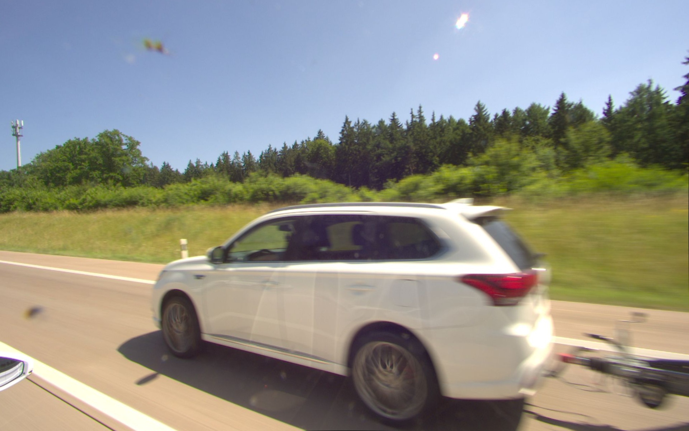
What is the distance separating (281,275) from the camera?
3235 millimetres

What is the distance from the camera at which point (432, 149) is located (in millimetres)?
77284

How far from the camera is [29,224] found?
37944mm

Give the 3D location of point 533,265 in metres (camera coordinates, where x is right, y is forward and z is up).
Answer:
(1.22, 2.29, -0.27)

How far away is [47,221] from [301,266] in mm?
43630

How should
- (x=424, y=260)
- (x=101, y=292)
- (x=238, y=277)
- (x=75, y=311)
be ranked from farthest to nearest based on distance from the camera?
(x=101, y=292)
(x=75, y=311)
(x=238, y=277)
(x=424, y=260)

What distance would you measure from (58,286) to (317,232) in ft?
30.0

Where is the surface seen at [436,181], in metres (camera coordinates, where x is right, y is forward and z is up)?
(5.51, 21.09, 2.35)

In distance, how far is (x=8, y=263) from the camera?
14583 mm

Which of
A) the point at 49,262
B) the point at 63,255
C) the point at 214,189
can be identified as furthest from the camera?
the point at 214,189

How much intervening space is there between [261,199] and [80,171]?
7143cm

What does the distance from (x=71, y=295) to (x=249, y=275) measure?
663cm

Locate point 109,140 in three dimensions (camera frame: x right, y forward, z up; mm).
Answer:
(-51409, 77128, 17137)

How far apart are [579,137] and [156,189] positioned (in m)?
46.4

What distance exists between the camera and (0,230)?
37.0 m

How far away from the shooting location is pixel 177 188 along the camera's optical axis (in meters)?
34.4

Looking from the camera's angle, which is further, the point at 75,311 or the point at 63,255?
the point at 63,255

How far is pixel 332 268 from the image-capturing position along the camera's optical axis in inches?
121

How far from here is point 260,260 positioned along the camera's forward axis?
3.68 m

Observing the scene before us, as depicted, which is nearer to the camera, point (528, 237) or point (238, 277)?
point (528, 237)

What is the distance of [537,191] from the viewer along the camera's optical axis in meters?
18.9

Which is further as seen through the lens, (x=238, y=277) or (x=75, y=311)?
(x=75, y=311)

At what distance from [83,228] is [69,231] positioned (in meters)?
1.43
